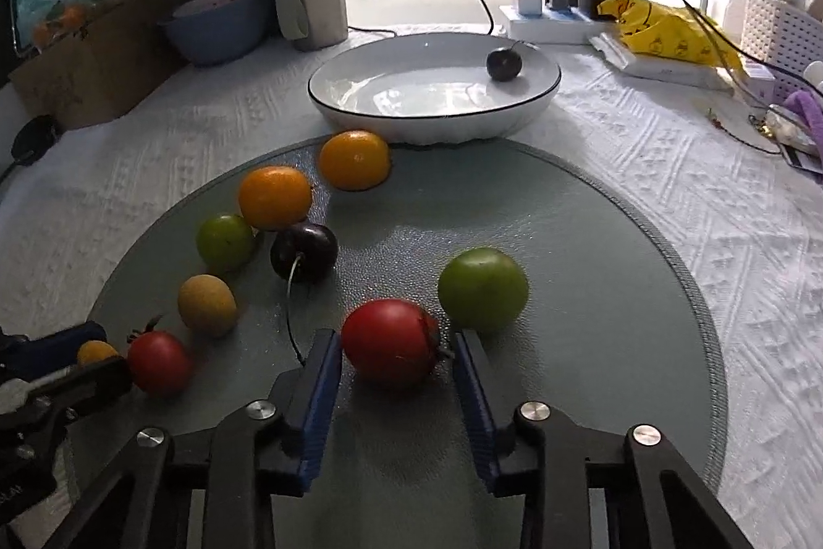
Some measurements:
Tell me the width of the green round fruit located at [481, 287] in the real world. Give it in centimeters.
2.9
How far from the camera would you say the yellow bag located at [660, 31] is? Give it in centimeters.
23.8
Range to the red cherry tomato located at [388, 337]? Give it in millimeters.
115
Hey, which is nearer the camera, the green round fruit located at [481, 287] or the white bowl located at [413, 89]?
green round fruit
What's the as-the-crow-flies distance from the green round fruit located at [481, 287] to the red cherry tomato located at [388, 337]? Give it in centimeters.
3.4
